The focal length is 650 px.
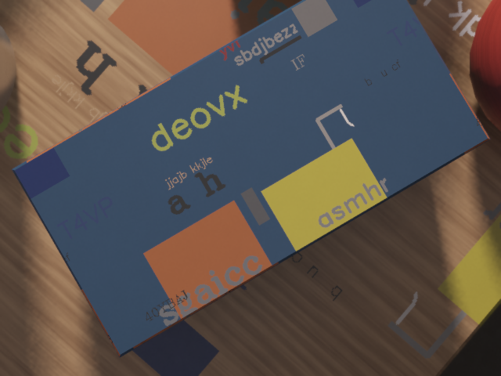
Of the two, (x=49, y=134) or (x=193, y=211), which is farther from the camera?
(x=49, y=134)

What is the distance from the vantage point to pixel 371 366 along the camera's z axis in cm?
27.2

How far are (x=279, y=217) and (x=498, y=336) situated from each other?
0.299 m

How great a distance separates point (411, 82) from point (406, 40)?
1.3 centimetres

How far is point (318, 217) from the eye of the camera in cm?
19.9

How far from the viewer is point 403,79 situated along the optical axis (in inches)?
7.89

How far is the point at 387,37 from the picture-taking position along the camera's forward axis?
201mm

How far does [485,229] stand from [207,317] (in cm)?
12.4

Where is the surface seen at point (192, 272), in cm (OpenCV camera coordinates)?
(-1.8, 2.6, 19.9)

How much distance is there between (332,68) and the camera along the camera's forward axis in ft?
0.658

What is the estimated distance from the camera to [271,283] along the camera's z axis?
27.3 cm

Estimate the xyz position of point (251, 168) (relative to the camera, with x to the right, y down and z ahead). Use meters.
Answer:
(0.000, -0.006, 0.200)

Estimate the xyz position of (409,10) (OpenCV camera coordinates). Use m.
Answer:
(0.050, -0.055, 0.201)

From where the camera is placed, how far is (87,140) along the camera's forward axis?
0.200 meters

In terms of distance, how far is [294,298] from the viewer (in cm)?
27.3

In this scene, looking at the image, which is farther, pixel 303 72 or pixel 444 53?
pixel 444 53

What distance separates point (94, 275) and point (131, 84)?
4.14 inches

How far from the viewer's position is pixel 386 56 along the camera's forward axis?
201 millimetres

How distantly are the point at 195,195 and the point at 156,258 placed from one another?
23mm

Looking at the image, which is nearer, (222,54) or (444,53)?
(222,54)
